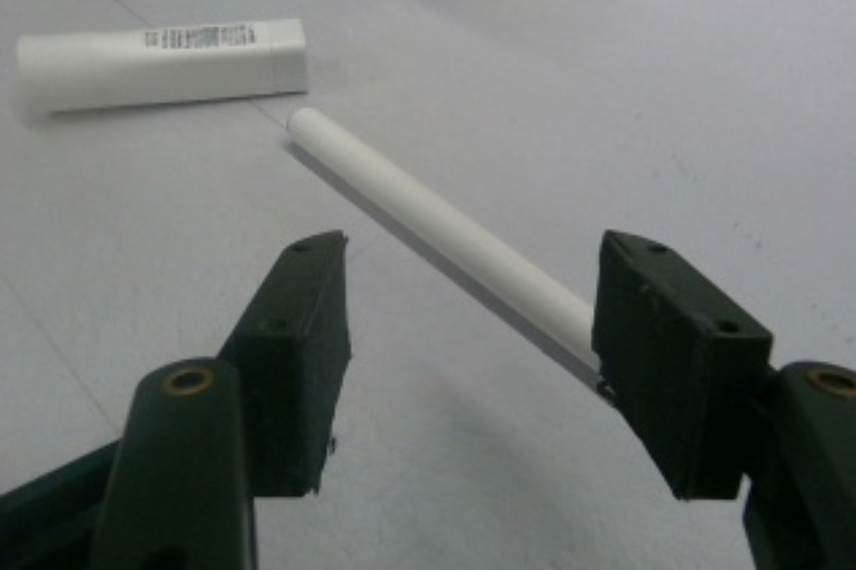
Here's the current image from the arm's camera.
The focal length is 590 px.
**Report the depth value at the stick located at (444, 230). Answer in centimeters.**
16

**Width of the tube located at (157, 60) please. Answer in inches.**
1

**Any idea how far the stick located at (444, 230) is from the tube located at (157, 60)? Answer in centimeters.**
11

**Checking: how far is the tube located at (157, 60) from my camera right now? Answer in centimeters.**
19

